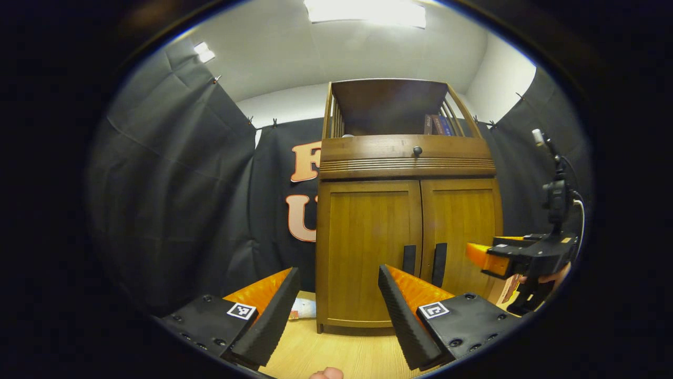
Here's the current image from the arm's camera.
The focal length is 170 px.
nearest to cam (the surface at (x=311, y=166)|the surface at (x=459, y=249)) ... the surface at (x=459, y=249)
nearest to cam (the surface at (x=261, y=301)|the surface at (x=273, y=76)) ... the surface at (x=261, y=301)
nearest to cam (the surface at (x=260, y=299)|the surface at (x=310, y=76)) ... the surface at (x=260, y=299)
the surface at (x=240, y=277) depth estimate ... 0.747 m
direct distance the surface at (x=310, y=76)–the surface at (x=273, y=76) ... 0.569 m
